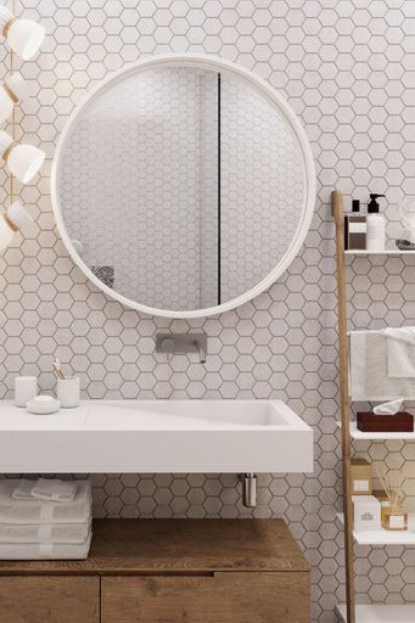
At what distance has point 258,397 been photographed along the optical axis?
2.60m

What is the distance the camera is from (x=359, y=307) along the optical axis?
2.62m

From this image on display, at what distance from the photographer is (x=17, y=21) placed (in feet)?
7.34

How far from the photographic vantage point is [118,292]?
97.8 inches

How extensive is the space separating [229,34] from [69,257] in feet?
3.24

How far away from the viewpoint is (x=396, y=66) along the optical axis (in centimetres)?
258

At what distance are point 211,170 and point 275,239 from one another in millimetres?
333

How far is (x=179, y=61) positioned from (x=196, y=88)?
4.3 inches

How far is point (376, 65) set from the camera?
2576 millimetres

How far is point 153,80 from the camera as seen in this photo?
2.47 metres

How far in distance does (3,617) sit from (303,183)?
1.70 meters

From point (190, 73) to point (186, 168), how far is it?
339 millimetres

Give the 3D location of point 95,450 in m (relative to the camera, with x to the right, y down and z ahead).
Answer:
(-0.33, 0.41, 2.09)

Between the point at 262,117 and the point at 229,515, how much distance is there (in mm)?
1434

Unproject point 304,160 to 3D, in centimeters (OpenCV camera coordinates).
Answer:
(34, -54, 252)

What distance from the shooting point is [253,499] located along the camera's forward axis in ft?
7.99

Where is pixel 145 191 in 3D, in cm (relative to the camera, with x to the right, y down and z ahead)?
(-22, -42, 249)

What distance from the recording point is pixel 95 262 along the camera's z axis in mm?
2473
